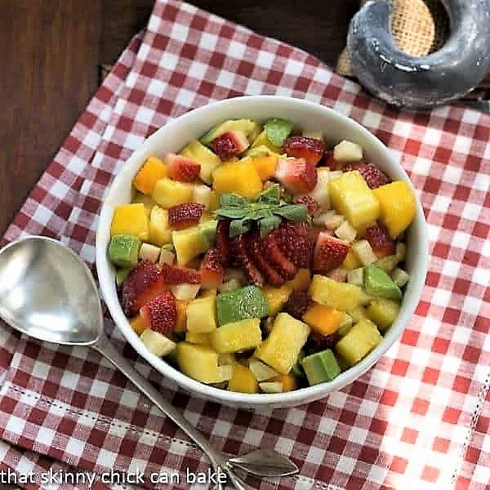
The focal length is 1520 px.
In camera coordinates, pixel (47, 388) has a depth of 86 centimeters.
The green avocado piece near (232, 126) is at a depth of 84 centimeters.
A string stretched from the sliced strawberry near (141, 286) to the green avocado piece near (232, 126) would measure 11 centimeters.
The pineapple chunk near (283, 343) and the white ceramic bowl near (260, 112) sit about 14 centimeters from each other.
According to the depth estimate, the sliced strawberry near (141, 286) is 81 centimeters from the camera.
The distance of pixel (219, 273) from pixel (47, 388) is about 13 centimeters.
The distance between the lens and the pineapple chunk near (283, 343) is 79 centimeters.
